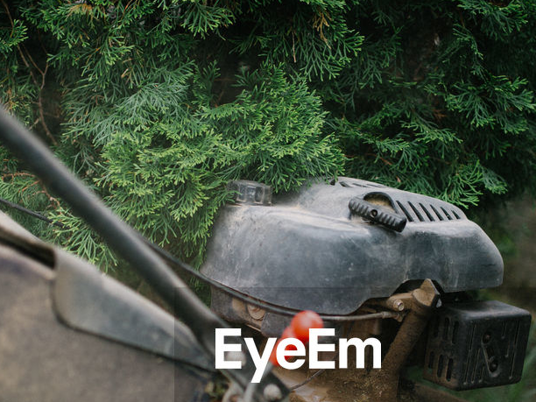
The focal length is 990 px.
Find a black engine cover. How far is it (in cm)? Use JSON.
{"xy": [345, 247], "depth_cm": 101.5}
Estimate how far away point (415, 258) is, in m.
1.050
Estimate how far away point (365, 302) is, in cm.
107.2
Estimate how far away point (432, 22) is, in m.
1.319
